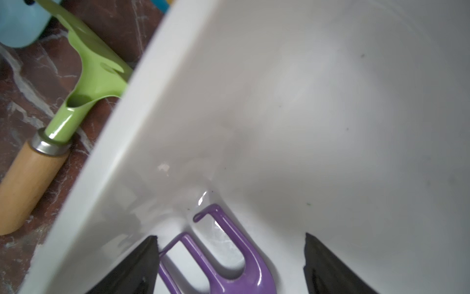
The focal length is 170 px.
For alignment with the wooden handle, the direction of travel is left.
Relative to the camera, the wooden handle sits at a depth of 11.2cm.
For pointing at the wooden handle, the required shift in the wrist image is up.
